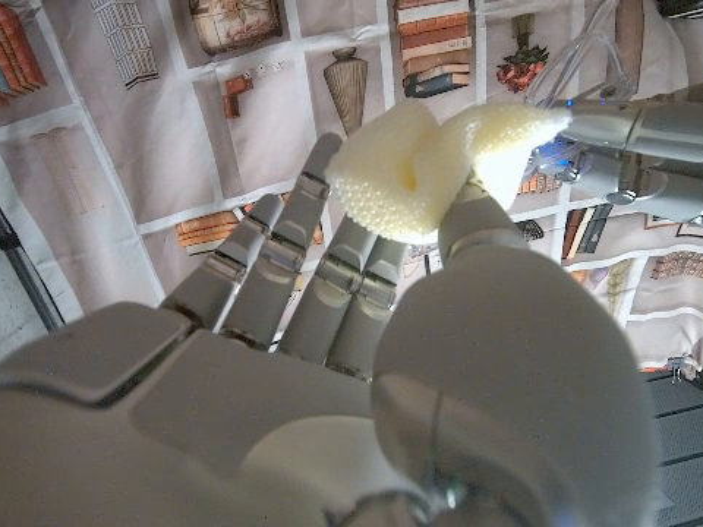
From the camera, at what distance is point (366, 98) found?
589mm

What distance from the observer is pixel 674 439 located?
4.938 feet

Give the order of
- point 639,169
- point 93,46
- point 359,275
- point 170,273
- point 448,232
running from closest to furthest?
point 448,232 → point 359,275 → point 639,169 → point 93,46 → point 170,273

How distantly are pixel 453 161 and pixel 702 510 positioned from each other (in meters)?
2.001

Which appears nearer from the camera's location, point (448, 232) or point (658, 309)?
point (448, 232)

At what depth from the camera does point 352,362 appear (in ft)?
0.356

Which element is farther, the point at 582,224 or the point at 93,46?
the point at 582,224

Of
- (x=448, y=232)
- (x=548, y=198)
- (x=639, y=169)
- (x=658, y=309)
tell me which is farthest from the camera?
(x=658, y=309)

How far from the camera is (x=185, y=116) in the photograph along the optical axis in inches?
21.45

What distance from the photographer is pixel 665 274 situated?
81.1 centimetres

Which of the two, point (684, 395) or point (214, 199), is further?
point (684, 395)

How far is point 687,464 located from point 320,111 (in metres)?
1.983

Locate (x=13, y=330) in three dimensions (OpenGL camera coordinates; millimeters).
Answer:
(-687, -126, -617)

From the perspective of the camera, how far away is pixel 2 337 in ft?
1.960

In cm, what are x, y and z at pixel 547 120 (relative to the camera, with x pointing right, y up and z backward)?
(6.5, 4.4, -11.5)

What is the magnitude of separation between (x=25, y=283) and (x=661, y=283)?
1384 millimetres

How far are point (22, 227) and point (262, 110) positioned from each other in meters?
0.478

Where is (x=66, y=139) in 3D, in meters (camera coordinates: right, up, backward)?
(-0.477, 0.191, -0.522)

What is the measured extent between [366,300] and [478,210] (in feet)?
0.156

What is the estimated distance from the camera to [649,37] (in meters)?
0.642

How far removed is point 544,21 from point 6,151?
3.097ft

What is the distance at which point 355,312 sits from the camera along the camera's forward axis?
0.117 metres

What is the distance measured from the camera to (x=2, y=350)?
0.594 meters
